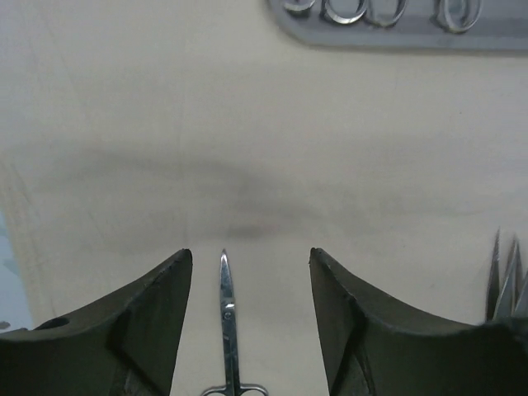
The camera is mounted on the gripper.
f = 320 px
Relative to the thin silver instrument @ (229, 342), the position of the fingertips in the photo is higher.
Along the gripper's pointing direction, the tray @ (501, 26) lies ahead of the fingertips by 135 millimeters.
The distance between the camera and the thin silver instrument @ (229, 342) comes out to 232 millimeters.
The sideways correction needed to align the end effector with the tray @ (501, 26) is 156 millimeters right.
